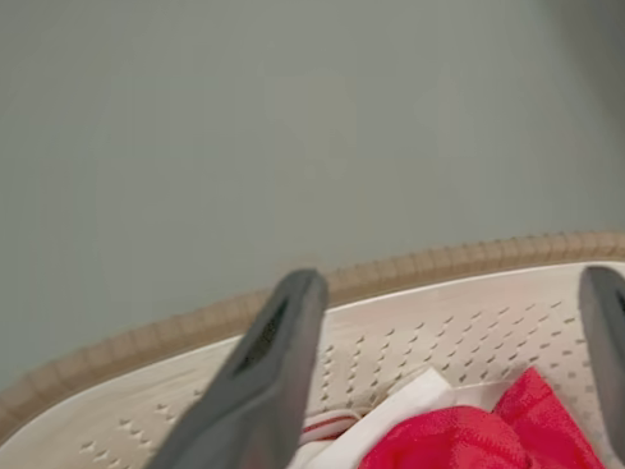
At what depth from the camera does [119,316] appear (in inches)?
14.06

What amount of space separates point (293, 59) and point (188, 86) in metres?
0.071

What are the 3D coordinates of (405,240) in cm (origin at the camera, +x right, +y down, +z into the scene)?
(5.8, 0.4, 38.3)

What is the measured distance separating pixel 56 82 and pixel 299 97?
0.145m

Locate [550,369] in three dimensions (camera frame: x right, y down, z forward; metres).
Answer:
(0.119, 0.069, 0.299)

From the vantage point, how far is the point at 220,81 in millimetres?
422

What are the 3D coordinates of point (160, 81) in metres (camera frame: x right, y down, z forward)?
(-0.093, -0.097, 0.419)

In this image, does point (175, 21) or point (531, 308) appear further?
point (175, 21)

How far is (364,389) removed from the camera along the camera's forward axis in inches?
11.42

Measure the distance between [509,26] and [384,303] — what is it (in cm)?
31.8

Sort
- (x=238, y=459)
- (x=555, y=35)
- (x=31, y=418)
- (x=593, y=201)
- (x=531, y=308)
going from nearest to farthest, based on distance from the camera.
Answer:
(x=238, y=459) → (x=31, y=418) → (x=531, y=308) → (x=593, y=201) → (x=555, y=35)

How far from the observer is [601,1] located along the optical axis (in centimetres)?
48.0

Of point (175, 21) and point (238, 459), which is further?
point (175, 21)

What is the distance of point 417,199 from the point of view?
1.300 ft

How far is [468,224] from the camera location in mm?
390

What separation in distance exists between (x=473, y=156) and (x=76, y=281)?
251mm

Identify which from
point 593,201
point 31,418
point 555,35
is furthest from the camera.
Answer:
point 555,35

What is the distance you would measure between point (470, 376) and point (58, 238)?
0.775 ft

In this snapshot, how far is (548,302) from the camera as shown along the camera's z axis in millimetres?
259

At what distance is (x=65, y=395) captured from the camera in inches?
8.18

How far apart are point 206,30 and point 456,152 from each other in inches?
7.33

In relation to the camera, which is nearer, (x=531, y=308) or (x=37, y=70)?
(x=531, y=308)

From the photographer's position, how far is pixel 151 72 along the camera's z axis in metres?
0.420
